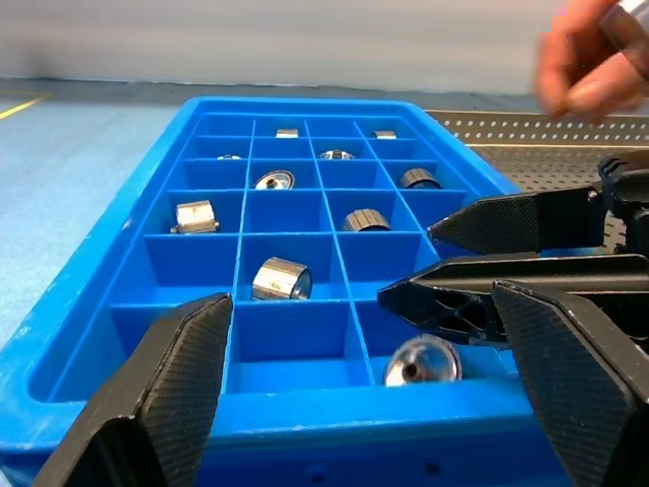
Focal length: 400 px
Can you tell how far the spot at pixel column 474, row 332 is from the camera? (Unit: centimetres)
12.9cm or so.
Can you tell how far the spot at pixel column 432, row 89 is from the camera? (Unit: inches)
Close to 28.3in.
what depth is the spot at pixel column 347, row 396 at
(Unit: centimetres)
It's 10.9cm away.
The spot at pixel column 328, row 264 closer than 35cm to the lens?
yes
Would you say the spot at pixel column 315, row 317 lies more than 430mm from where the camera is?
no
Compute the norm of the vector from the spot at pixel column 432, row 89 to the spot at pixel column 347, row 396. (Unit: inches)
approx 28.2in
